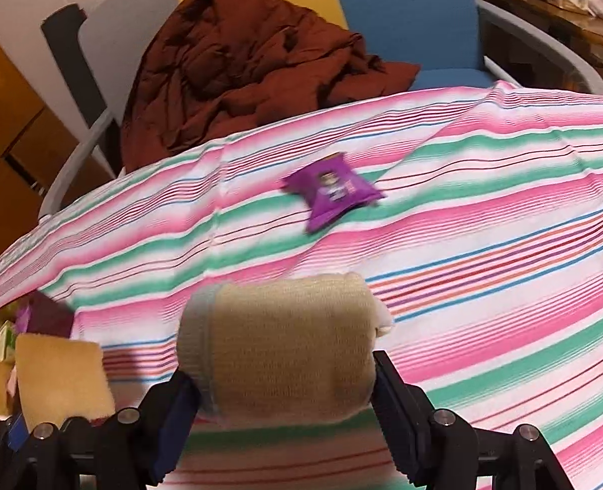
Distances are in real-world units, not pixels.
spatial distance pixel column 267, row 204 to pixel column 114, row 285	0.167 m
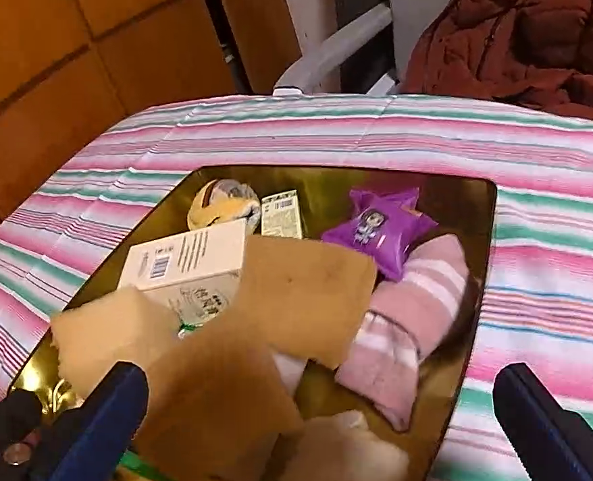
spatial distance pixel column 136, row 231 to pixel column 229, row 106	0.343 m
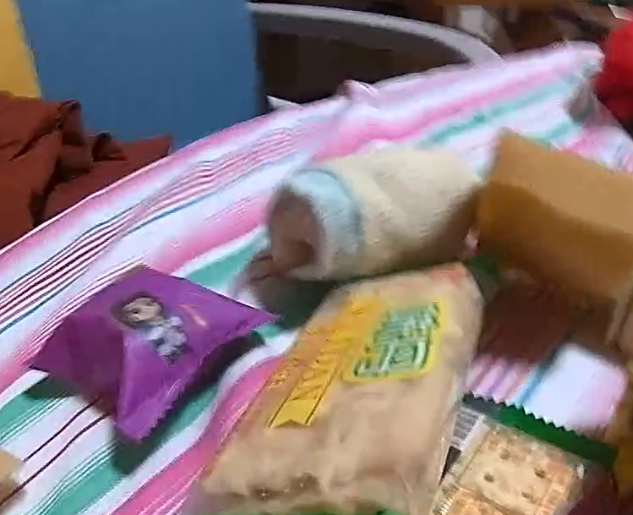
spatial distance pixel column 538, row 91 to pixel column 239, row 473	0.401 m
